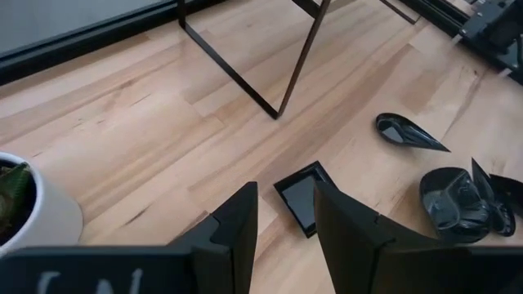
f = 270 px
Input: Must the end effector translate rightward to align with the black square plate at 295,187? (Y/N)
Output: Y
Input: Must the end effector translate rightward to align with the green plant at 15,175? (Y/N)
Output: N
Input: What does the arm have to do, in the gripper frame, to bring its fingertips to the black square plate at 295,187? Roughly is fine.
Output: It's 1 inch to the right, 3 inches down and 6 inches forward in the gripper's frame.
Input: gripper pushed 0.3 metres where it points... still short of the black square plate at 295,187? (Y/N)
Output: N
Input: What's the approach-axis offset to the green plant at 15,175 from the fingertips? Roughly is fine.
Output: 2 inches more.
